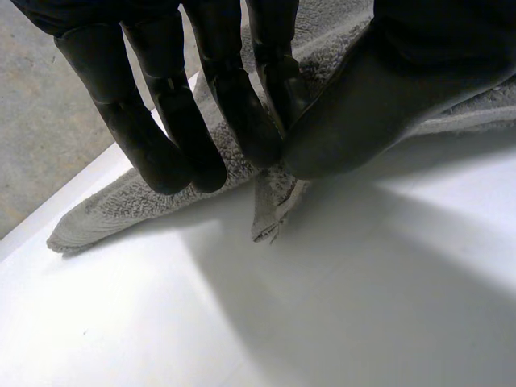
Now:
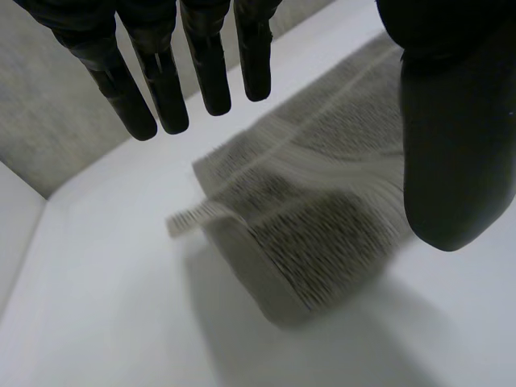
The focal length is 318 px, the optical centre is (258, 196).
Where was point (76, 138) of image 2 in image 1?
[9, 188]
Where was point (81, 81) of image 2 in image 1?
[4, 127]
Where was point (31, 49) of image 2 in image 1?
out of view
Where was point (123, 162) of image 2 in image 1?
[56, 209]
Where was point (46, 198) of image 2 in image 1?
out of view
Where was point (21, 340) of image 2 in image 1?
out of view
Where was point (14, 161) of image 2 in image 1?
out of view
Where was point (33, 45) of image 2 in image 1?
out of view
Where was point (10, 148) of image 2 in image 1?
out of view
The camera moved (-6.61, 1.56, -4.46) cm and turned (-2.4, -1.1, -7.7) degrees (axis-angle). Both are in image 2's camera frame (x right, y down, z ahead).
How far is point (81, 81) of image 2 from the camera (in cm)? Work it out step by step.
Match in image 1: (4, 127)
Lens distortion: small
Corrected for the turn = (4, 127) rotated by (2.4, 1.1, 7.7) degrees = (23, 81)
Disparity in x = 23 − 81 = -58 px
Pixels from centre = 23 − 258 = -235 px
Depth = (focal length × move right − pixels from centre × move ahead) / disparity = (318 × (-6.61) − (-235) × (-4.46)) / (-58) = (-2101.98 − 1048.1) / (-58) = -3150.08 / (-58) = 54.3 cm
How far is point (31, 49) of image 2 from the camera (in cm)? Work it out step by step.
Match in image 1: out of view, so can't triangulate
Estimated depth ≈ 49.3 cm
